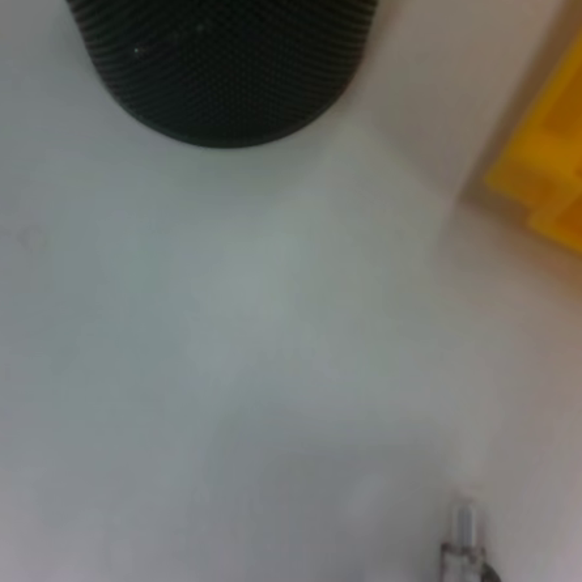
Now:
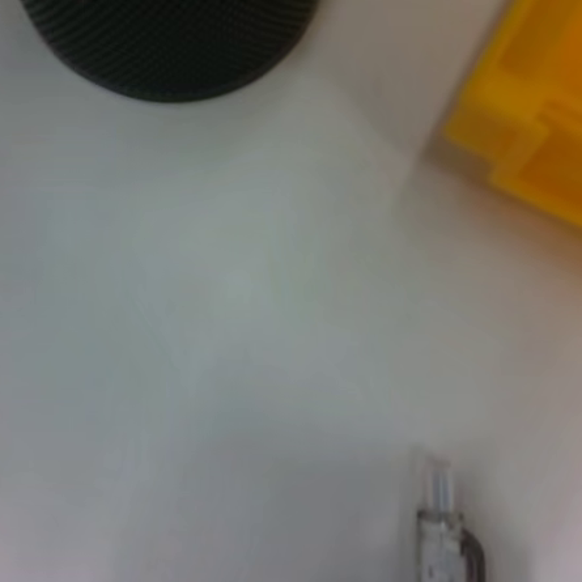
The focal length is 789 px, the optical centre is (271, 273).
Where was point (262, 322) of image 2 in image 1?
[307, 355]
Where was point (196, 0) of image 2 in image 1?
[257, 59]
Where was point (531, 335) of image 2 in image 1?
[565, 372]
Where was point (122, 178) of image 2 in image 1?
[177, 217]
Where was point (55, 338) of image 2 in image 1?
[112, 367]
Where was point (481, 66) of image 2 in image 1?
[524, 125]
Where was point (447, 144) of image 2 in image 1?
[485, 188]
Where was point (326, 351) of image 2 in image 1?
[368, 384]
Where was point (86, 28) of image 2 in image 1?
[152, 81]
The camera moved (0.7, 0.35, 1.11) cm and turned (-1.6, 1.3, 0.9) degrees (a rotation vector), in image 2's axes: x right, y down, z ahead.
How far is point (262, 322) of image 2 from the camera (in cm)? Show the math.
Same point in image 1: (307, 355)
Lens distortion: small
With the camera's turn undone = (307, 355) rotated by (1.6, -1.3, -0.9) degrees = (290, 332)
Parallax in x = 290 - 262 = 28 px
Pixels from centre = 290 - 271 = 19 px
Depth = (focal length × move right - pixels from centre × move ahead) / parallax = (789 × 0.7 - 19 × 1.11) / 28 = (552.3 - 21.09) / 28 = 531.21 / 28 = 19.0 cm
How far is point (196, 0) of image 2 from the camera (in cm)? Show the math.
Same point in image 1: (257, 59)
Lens distortion: small
With the camera's turn undone = (257, 59) rotated by (1.6, -1.3, -0.9) degrees = (235, 35)
Parallax in x = 235 - 196 = 39 px
Pixels from centre = 235 - 271 = -36 px
Depth = (focal length × move right - pixels from centre × move ahead) / parallax = (789 × 0.7 - (-36) × 1.11) / 39 = (552.3 - (-39.96)) / 39 = 592.26 / 39 = 15.2 cm
